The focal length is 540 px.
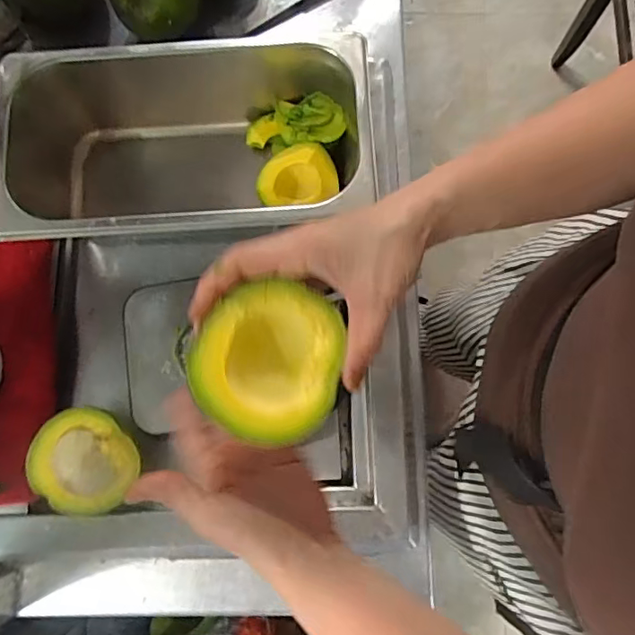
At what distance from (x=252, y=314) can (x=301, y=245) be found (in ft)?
0.156

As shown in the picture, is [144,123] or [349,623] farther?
[144,123]

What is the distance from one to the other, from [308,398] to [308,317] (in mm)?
45

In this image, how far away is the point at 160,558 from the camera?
1.494ft

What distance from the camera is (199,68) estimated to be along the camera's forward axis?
494 millimetres

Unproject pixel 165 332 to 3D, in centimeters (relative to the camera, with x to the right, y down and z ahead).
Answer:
(-13.8, 1.3, 48.8)

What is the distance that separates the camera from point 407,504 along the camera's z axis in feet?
1.518

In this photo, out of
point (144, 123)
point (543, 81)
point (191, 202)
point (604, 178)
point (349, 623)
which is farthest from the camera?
point (543, 81)

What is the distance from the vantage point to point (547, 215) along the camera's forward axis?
0.348m

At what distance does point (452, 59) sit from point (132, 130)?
46.71 inches

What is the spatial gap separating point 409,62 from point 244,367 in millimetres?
1380

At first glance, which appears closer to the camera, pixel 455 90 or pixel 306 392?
pixel 306 392

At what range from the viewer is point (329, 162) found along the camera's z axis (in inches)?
20.04

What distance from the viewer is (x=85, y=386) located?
0.511m

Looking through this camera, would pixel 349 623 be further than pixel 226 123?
No

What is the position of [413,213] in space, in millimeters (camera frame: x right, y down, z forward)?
(54, -59, 304)

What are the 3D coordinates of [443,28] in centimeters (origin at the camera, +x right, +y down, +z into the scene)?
(34.1, -78.5, 146.9)

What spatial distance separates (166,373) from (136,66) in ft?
0.908

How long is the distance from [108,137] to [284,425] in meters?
0.408

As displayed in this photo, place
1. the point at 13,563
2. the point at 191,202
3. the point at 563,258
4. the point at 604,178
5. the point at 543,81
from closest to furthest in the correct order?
the point at 604,178 < the point at 563,258 < the point at 13,563 < the point at 191,202 < the point at 543,81

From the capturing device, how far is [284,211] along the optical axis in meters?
0.439

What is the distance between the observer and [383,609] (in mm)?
299

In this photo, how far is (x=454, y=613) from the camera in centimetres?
119.4
